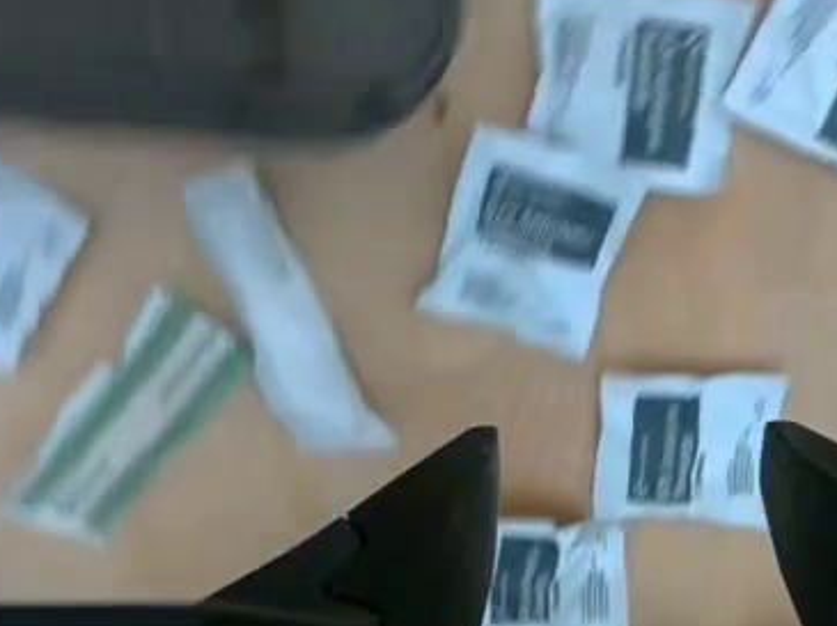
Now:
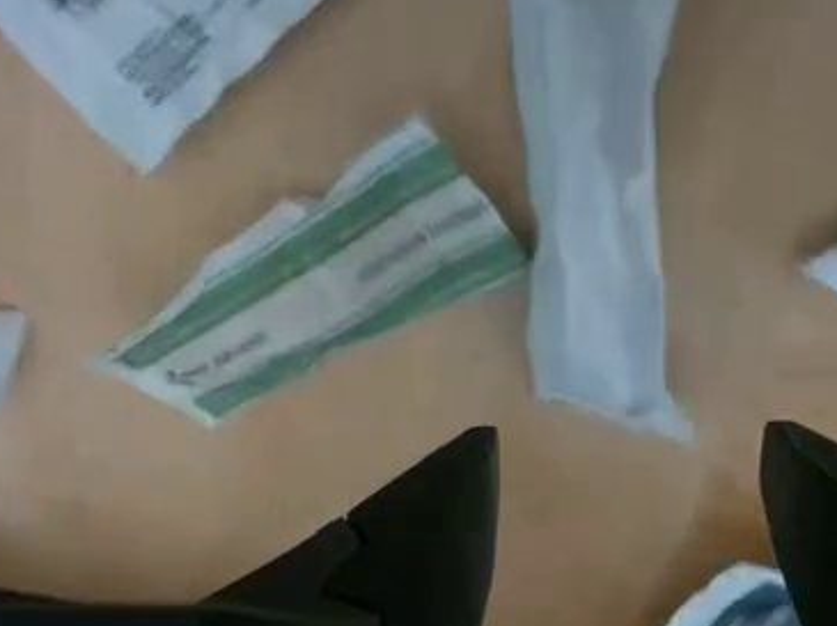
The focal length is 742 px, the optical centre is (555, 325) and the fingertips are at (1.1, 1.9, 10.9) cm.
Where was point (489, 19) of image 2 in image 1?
[178, 220]
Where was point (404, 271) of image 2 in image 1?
[187, 386]
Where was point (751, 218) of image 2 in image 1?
[372, 286]
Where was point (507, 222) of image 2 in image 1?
[233, 335]
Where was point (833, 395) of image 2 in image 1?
[483, 385]
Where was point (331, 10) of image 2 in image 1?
[91, 242]
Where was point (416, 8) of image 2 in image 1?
[136, 226]
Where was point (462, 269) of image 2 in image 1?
[219, 375]
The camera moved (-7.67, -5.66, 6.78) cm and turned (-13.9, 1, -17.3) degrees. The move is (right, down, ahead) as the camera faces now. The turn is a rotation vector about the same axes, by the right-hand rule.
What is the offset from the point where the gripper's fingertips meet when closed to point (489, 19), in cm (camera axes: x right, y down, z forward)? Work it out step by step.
In image 1: (178, 220)
Lens distortion: small
With the camera's turn undone = (178, 220) rotated by (13.9, -1, 17.3) degrees = (210, -98)
Disparity in x = 210 - 489 = -279 px
Pixels from centre = 210 - 555 = -345 px
Depth = (focal length · move right - pixels from centre · move ahead) / disparity = (742 · (-7.67) - (-345) · 6.78) / (-279) = (-5691.14 - (-2339.1)) / (-279) = -3352.04 / (-279) = 12.0 cm
Right of the camera = (x - centre x) · depth / focal length = (489 - 555) · 12.0 / 742 = -1.1 cm
Down from the camera = (y - centre y) · depth / focal length = (19 - 325) · 12.0 / 742 = -4.9 cm
From the fingertips = (right, down, depth) - fingertips = (-1.1, -4.9, 12.0) - (1.1, 1.9, 10.9) = (-2.2, -6.8, 1.1) cm
Between the fingers? no
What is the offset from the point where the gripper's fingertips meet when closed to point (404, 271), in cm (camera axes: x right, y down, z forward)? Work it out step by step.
In image 1: (187, 386)
Lens distortion: small
With the camera's turn undone = (187, 386) rotated by (13.9, -1, 17.3) degrees = (186, 88)
Disparity in x = 186 - 404 = -218 px
Pixels from centre = 186 - 555 = -369 px
Depth = (focal length · move right - pixels from centre · move ahead) / disparity = (742 · (-7.67) - (-369) · 6.78) / (-218) = (-5691.14 - (-2501.82)) / (-218) = -3189.32 / (-218) = 14.6 cm
Right of the camera = (x - centre x) · depth / focal length = (404 - 555) · 14.6 / 742 = -3.0 cm
Down from the camera = (y - centre y) · depth / focal length = (271 - 325) · 14.6 / 742 = -1.1 cm
From the fingertips = (right, down, depth) - fingertips = (-3.0, -1.1, 14.6) - (1.1, 1.9, 10.9) = (-4.1, -3.0, 3.7) cm
Between the fingers? no
